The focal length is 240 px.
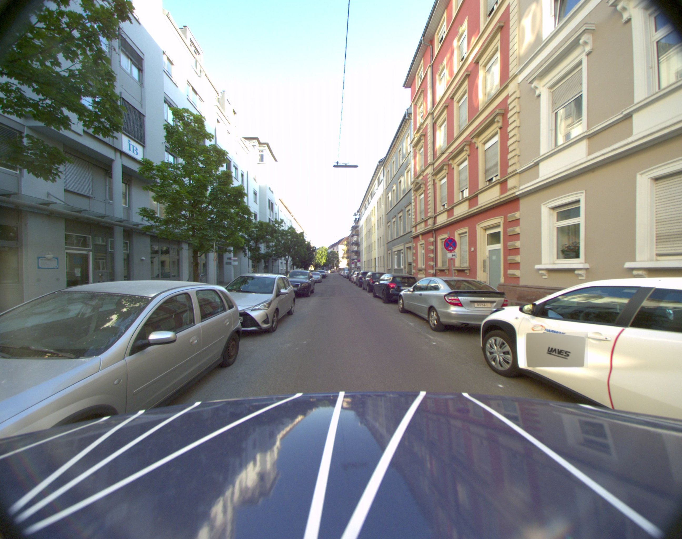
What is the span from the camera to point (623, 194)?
5.60 m

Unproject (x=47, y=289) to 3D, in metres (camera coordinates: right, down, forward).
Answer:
(-10.17, 0.61, 8.26)

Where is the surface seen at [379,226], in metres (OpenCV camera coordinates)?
(5.34, -6.68, 34.82)

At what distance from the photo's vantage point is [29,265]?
25.5ft

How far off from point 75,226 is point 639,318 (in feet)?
49.0

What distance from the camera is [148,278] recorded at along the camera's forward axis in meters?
12.7

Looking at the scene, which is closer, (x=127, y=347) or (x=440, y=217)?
(x=127, y=347)

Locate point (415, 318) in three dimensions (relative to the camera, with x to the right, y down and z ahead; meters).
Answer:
(2.61, 1.65, 8.51)

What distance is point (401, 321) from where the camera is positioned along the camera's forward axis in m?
7.93

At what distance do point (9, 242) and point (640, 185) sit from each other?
17.5m

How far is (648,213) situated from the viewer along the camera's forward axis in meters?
5.20

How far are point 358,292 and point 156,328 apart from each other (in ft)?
52.9

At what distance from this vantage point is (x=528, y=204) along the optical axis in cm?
833

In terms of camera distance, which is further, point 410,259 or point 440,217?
point 410,259

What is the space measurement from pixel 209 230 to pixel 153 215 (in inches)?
86.3

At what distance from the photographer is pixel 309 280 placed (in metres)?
15.6

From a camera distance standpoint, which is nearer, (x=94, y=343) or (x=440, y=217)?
(x=94, y=343)

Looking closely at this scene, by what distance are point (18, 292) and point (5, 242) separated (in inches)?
67.0

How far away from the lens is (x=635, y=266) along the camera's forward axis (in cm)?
542

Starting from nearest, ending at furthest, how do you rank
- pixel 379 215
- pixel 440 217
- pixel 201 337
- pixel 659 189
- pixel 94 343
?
pixel 94 343
pixel 201 337
pixel 659 189
pixel 440 217
pixel 379 215

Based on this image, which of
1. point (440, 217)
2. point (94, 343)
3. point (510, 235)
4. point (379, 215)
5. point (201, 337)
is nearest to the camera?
point (94, 343)

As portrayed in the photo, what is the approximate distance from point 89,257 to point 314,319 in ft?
39.6

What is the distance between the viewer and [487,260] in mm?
10859
